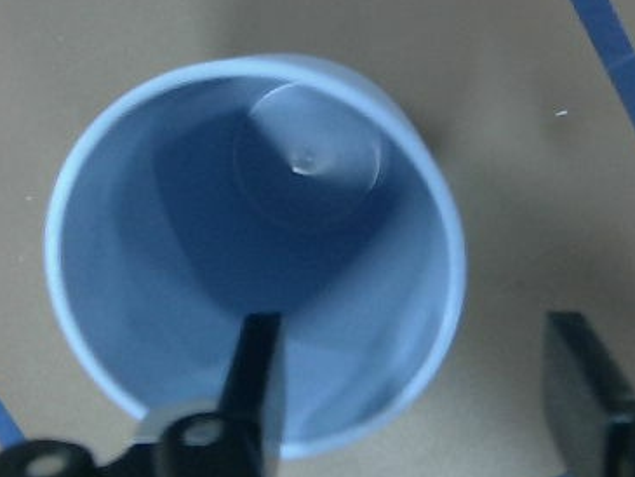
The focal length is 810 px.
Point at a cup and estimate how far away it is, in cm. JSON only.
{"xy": [242, 185], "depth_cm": 24.0}
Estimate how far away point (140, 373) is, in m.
0.16
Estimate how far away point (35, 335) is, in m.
0.28
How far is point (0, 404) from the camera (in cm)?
28.4
